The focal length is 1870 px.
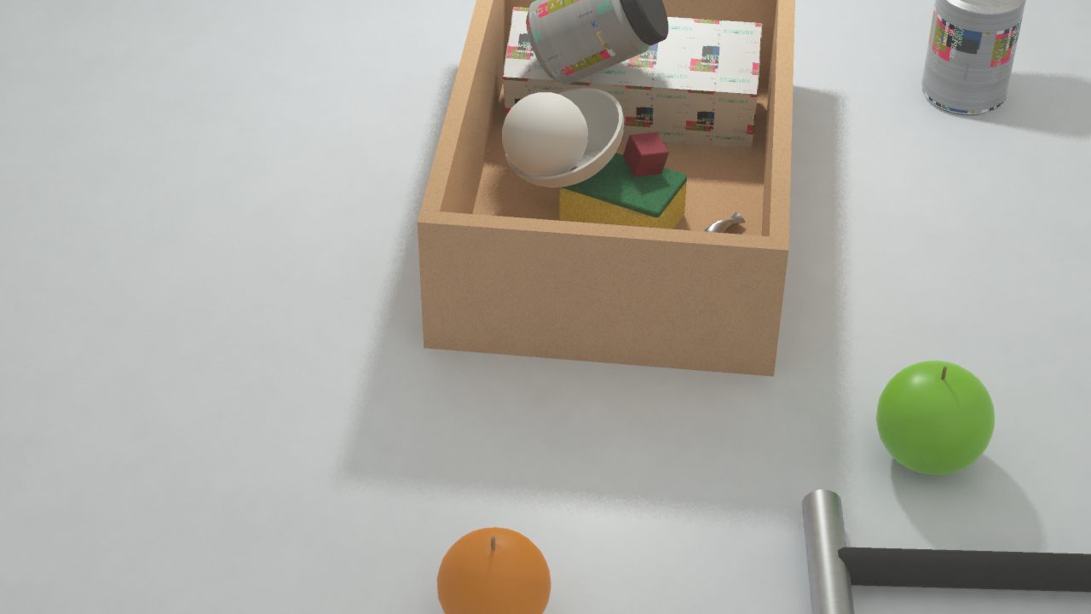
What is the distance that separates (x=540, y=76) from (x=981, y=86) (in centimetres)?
38.2

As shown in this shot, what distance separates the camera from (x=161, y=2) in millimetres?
1749

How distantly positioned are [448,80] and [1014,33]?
0.489m

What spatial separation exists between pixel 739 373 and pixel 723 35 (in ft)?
1.062

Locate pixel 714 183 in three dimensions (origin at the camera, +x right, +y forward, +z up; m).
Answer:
(0.140, 1.538, 0.102)

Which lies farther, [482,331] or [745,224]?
[745,224]

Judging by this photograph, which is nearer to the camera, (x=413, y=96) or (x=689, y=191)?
(x=689, y=191)

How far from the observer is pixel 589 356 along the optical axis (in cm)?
137.7

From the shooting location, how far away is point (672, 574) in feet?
4.024

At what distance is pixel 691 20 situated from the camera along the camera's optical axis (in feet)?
5.098

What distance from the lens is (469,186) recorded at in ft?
4.831

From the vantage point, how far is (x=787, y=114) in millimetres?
1411

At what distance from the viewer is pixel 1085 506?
4.179ft

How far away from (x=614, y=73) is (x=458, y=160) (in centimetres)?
19.6

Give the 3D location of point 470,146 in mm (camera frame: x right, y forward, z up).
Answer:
(-59, 1458, 126)

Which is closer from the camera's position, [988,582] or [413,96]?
[988,582]

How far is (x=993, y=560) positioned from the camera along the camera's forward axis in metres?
1.203
